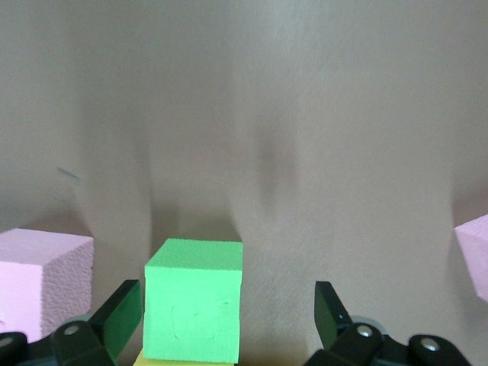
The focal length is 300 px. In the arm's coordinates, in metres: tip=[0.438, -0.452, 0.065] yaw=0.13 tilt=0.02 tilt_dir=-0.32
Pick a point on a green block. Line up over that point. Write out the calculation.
Green block: at (194, 309)
Where the gripper would land: (228, 295)
Error right in the image ~ -0.019 m
Error up in the image ~ -0.008 m
Image right, in the arm's axes = (cos(yaw), sin(yaw)) = (cos(0.13), sin(0.13)) = (0.992, 0.130)
Image up, in the arm's axes = (-sin(yaw), cos(yaw)) = (-0.130, 0.992)
Move = error right * image right + error up * image up = -0.019 * (0.992, 0.130) + (-0.008) * (-0.130, 0.992) = (-0.018, -0.010) m
Target = tip + move = (0.438, -0.452) + (-0.018, -0.010) = (0.420, -0.462) m
Length of the move = sqrt((-0.018)**2 + (-0.010)**2) = 0.021 m
Lined up to begin with (within 0.02 m)? 0.021 >= 0.02, so no
